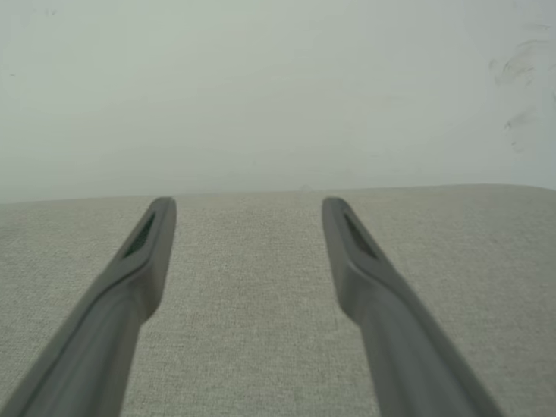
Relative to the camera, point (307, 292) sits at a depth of 30.5 cm.
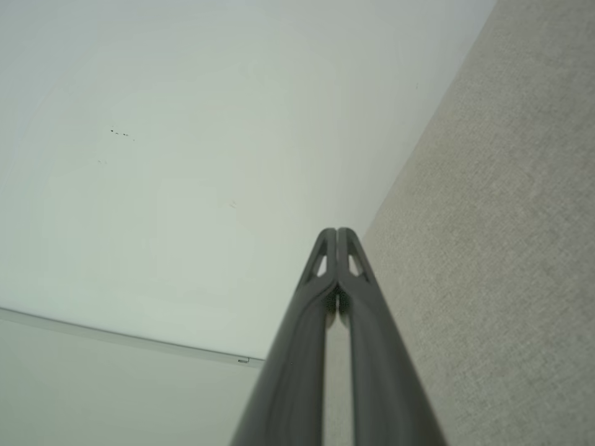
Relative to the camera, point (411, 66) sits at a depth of 46.3 cm.
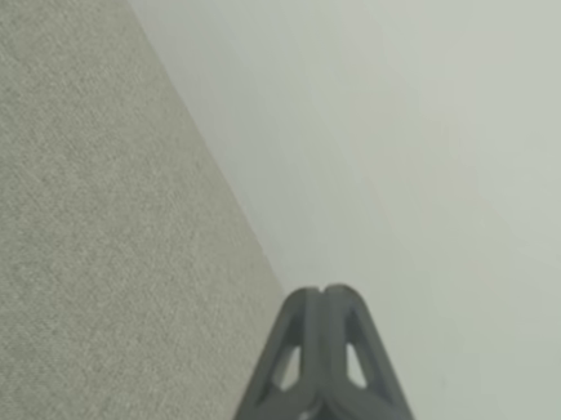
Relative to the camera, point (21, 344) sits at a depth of 20.9 cm.
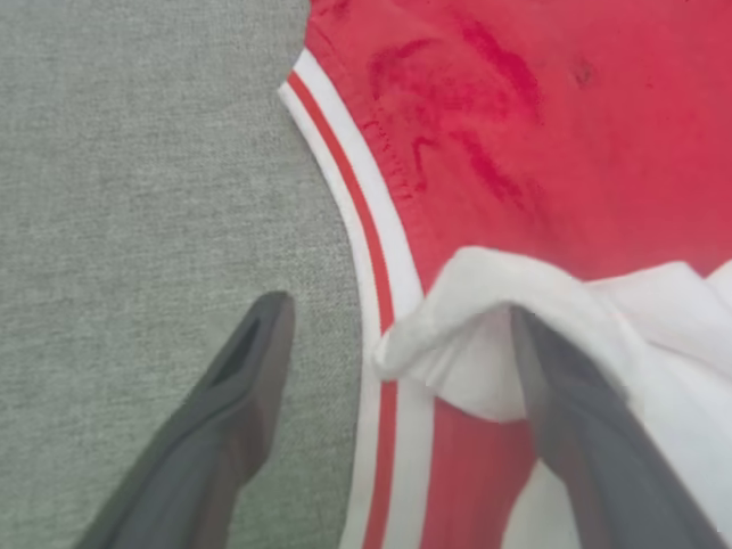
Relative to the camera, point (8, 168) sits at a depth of 16.4 cm.
